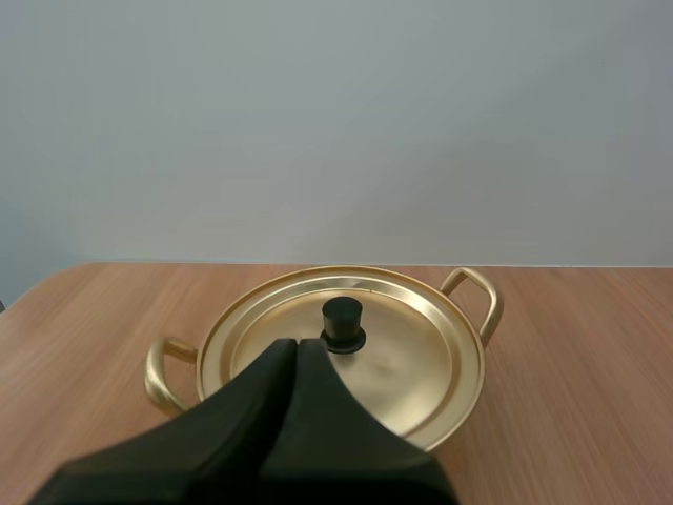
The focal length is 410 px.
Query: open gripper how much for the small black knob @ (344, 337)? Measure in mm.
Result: 19 mm
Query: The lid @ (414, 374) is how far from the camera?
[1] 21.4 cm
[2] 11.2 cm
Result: 1
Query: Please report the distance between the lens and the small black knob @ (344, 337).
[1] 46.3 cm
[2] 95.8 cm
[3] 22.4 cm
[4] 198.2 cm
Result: 3
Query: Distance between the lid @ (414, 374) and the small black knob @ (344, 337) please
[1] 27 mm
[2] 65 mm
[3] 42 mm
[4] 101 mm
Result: 3
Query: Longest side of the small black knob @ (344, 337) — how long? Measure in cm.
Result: 3.0 cm
